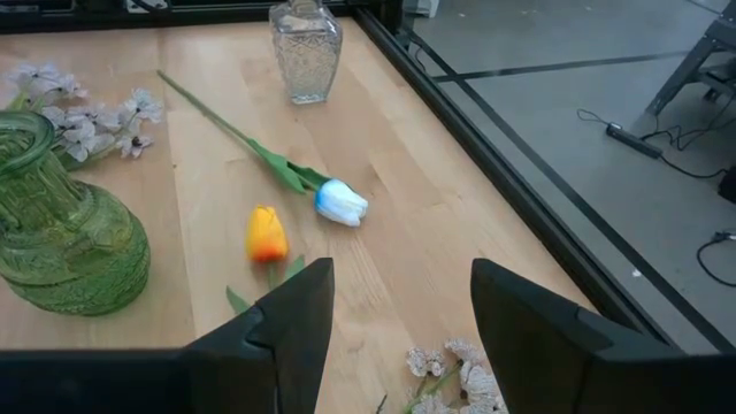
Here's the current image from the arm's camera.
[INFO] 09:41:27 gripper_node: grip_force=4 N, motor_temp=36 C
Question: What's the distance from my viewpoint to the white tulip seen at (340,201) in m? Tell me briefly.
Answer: Roughly 0.32 meters.

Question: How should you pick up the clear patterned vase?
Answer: Gently, with a light, steady grip.

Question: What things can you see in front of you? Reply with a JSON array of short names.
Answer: ["green glass vase", "clear glass vase", "orange and yellow tulip", "white and blue tulip", "small white flowers", "wooden tabletop", "black gripper fingers", "black cables", "grey floor"]

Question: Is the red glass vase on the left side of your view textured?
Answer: The textured glass vase on the left is green, not red.

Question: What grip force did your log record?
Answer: The log recorded a grip force of 4 N.

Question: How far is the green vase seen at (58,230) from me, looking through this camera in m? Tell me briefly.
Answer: Roughly 0.20 meters.

